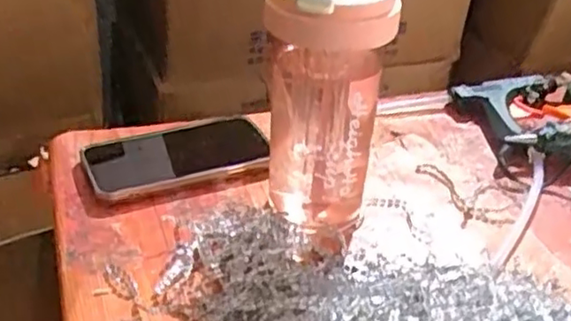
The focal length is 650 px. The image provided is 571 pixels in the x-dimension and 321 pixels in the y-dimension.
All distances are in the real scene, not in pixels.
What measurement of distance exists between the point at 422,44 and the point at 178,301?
1468mm

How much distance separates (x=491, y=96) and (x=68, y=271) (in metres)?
0.42

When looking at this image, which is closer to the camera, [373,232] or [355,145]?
[355,145]

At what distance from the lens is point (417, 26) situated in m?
1.71

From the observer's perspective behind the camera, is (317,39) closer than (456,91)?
Yes

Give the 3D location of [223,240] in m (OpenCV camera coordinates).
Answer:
(-0.043, 0.055, 0.444)

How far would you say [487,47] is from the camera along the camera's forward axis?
1767 millimetres

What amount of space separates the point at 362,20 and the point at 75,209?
25.4cm

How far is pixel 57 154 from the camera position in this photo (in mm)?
535

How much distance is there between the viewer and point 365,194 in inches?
20.01

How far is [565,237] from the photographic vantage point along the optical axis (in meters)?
0.48

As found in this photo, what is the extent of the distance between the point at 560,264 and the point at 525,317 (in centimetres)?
14.0

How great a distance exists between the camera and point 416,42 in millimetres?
1739

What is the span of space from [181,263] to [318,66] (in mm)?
159

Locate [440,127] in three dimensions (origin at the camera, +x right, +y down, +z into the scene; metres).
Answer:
(0.147, -0.031, 0.625)

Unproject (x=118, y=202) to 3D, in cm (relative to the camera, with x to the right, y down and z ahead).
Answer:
(-12.8, 3.2, 49.2)

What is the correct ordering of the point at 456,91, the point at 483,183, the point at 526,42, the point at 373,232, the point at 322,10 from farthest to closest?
1. the point at 526,42
2. the point at 456,91
3. the point at 483,183
4. the point at 373,232
5. the point at 322,10

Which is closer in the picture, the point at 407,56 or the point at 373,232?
the point at 373,232

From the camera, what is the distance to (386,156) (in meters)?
0.56

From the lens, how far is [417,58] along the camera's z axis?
1766 millimetres

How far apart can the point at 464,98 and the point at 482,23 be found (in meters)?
1.21

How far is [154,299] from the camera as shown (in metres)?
0.40

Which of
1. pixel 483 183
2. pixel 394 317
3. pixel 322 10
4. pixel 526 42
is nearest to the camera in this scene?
pixel 394 317
